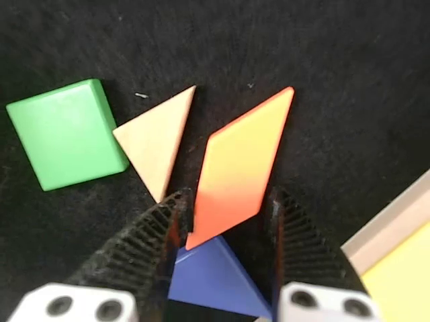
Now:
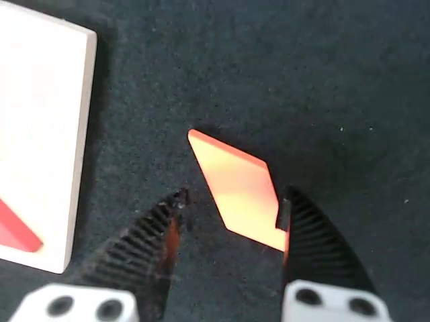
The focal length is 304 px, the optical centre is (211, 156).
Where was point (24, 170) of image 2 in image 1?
out of view
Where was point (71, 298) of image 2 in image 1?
on the gripper
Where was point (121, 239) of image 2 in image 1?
on the gripper
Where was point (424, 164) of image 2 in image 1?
out of view
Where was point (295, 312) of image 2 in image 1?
on the gripper
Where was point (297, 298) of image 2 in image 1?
on the gripper
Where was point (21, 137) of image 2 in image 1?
out of view
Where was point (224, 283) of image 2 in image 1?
out of view
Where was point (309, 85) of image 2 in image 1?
out of view
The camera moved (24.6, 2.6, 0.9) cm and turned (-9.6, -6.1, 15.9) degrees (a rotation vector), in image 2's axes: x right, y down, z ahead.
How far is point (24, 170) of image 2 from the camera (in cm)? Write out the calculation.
Same point in image 1: out of view, so can't triangulate
Depth by eye ≈ 13.6 cm
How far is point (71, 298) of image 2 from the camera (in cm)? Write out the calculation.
Same point in image 1: it moves with the camera, so can't triangulate
Depth by eye ≈ 7.6 cm
